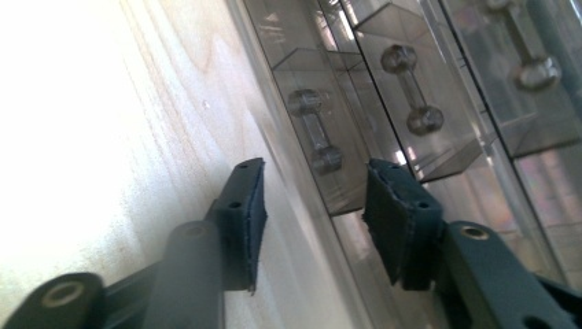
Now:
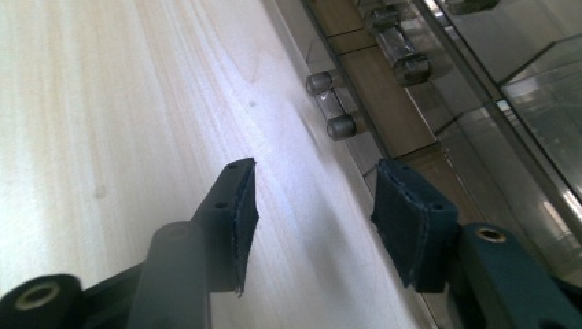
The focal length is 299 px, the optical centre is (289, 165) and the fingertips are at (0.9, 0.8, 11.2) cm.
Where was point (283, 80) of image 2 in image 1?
[242, 81]
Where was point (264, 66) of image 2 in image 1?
[218, 56]
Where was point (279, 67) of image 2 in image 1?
[236, 63]
